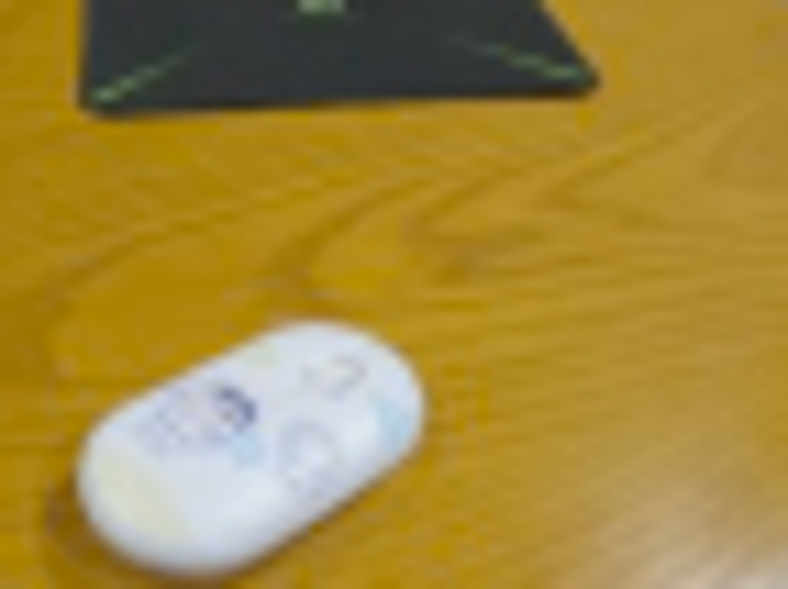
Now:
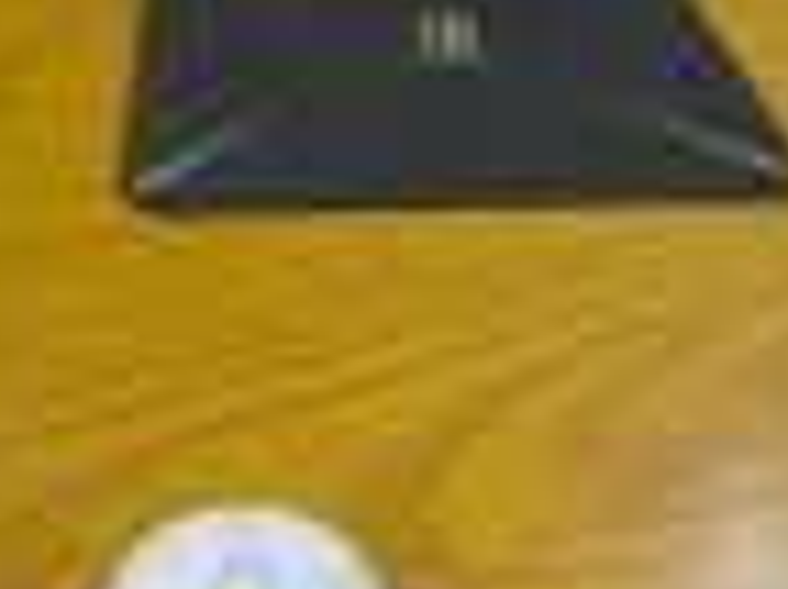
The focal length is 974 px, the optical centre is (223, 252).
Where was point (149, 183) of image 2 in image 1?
[101, 97]
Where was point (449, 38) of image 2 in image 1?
[321, 3]
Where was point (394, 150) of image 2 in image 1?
[280, 71]
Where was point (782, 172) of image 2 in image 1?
[578, 79]
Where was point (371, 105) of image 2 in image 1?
[263, 44]
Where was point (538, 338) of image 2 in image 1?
[387, 179]
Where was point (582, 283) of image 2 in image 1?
[419, 147]
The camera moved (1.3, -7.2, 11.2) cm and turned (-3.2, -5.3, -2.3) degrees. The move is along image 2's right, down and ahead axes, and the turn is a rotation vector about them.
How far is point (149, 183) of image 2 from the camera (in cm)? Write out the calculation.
Same point in image 1: (101, 97)
Lens distortion: small
Corrected for the turn = (101, 97) rotated by (3.2, 5.3, 2.3) degrees = (198, 39)
Disparity in y = 39 - 183 = -144 px
Pixels from centre = 39 - 252 = -213 px
Depth = (focal length * move down - pixels from centre * move ahead) / disparity = (974 * (-7.2) - (-213) * 11.2) / (-144) = (-7012.8 - (-2385.6)) / (-144) = -4627.2 / (-144) = 32.1 cm
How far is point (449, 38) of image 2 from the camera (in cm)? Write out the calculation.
Same point in image 1: (321, 3)
Lens distortion: too large to triangulate
Estimated depth: about 37.1 cm
